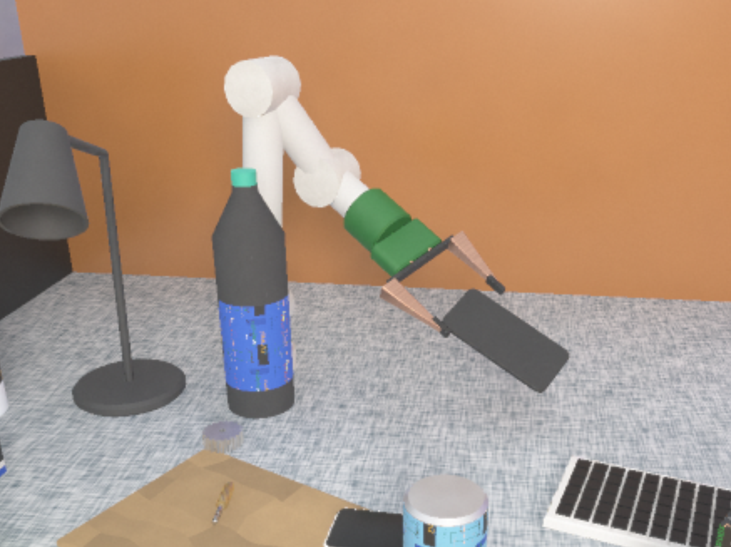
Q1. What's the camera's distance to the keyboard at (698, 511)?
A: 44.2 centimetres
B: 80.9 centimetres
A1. B

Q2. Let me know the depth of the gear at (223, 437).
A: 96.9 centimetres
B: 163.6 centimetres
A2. A

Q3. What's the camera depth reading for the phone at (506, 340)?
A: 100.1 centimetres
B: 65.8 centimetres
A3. A

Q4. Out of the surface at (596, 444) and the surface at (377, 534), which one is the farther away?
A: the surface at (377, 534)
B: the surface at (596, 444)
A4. B

